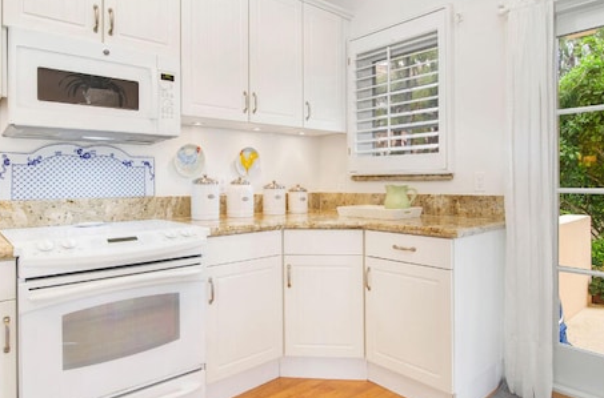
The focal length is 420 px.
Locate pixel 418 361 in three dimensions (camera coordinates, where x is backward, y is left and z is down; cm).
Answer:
(-207, -56, 80)

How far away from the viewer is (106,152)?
2.27 m

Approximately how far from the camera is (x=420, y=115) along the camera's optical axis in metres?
2.70

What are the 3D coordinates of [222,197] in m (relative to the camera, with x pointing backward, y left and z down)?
(-2.76, 0.54, -0.01)

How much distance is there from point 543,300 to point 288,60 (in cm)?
200

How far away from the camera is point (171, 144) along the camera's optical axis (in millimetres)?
2536

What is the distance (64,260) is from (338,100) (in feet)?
7.03

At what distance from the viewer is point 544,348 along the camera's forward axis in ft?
6.86

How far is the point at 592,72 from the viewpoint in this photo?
2.11m

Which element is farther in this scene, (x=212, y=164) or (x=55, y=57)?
(x=212, y=164)

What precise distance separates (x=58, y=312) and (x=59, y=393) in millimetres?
305

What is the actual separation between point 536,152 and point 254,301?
1.60m

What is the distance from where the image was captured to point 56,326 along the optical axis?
59.1 inches

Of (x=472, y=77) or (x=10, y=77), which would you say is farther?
(x=472, y=77)

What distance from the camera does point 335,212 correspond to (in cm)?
311

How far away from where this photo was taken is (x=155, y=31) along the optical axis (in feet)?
6.95

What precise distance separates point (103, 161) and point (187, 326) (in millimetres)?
1063

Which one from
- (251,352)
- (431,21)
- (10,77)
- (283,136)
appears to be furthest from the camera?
(283,136)

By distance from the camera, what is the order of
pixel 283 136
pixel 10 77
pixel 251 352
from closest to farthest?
pixel 10 77 → pixel 251 352 → pixel 283 136

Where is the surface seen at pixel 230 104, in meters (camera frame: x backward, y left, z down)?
(-2.44, 0.43, -0.56)

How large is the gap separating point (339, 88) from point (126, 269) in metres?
2.03

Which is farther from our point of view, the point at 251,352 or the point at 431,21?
the point at 431,21

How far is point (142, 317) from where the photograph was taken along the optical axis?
1719 millimetres
